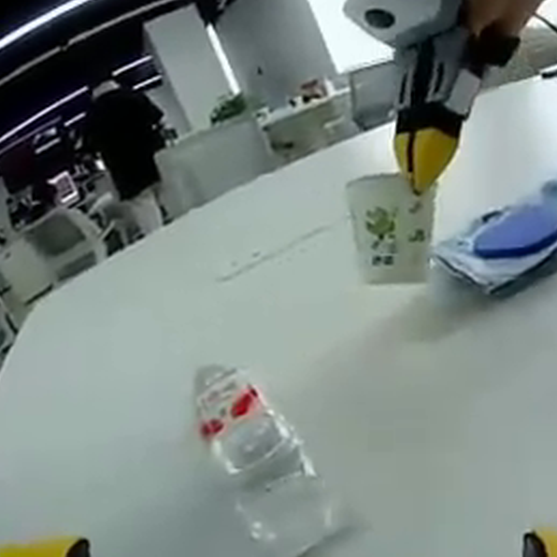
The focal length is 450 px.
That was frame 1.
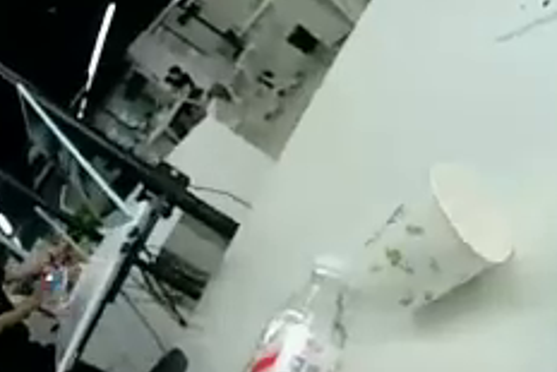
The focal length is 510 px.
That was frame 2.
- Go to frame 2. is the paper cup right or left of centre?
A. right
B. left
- A.
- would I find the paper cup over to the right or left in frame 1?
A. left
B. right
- B.
